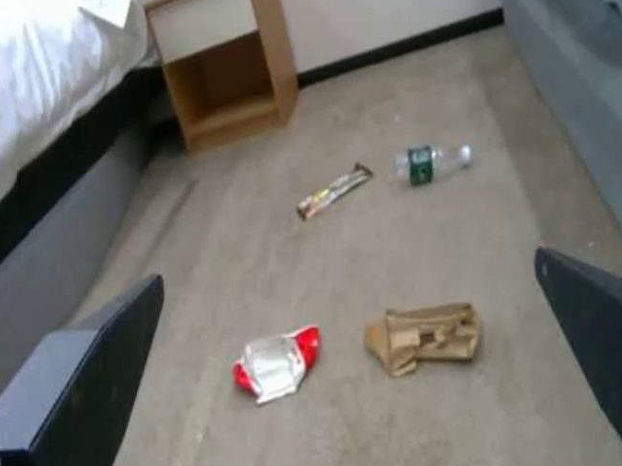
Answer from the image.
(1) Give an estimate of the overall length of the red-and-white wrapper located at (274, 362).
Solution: approximately 144 millimetres
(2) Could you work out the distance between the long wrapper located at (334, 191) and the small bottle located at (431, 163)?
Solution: approximately 254 millimetres
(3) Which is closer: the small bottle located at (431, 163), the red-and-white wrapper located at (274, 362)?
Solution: the red-and-white wrapper
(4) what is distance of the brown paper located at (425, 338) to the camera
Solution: approximately 716 millimetres
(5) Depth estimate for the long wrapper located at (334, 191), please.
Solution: approximately 1208 millimetres
